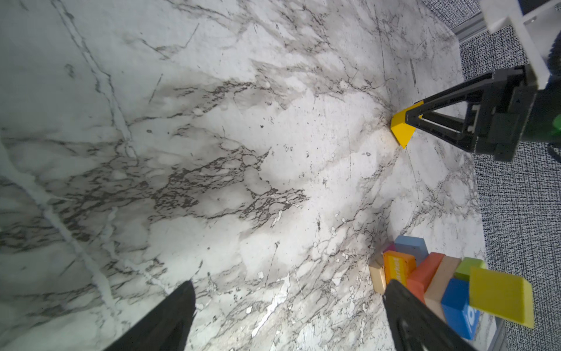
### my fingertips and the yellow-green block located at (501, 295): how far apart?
17.2 cm

